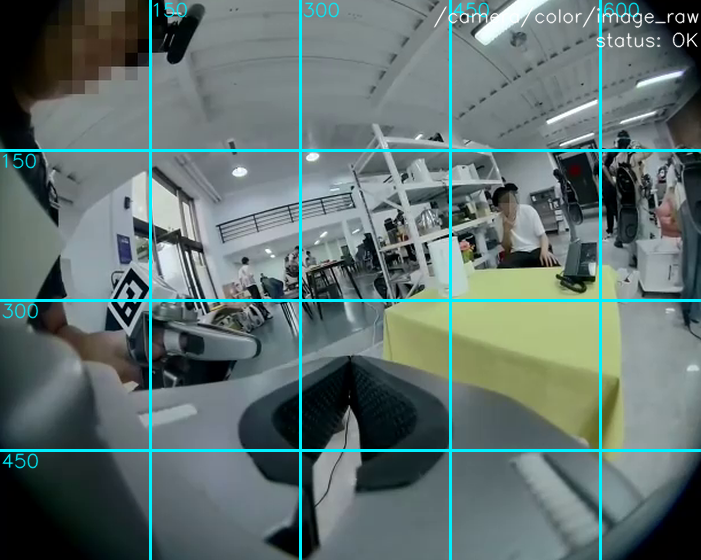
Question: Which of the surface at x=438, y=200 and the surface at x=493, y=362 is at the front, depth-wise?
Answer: The surface at x=493, y=362 is closer to the camera.

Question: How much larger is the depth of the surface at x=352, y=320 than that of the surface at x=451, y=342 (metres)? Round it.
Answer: About 1.7m further away.

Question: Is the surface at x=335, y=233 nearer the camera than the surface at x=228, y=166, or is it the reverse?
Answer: Going with the surface at x=228, y=166.

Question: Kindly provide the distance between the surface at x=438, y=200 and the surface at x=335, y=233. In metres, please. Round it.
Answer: That's roughly 5.3m.

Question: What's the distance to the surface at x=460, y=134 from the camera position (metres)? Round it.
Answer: Depth: 2.4m.

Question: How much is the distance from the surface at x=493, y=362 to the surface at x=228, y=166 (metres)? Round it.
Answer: Looks like 7.3m.

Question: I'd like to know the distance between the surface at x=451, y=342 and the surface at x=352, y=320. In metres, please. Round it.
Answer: 1.7m

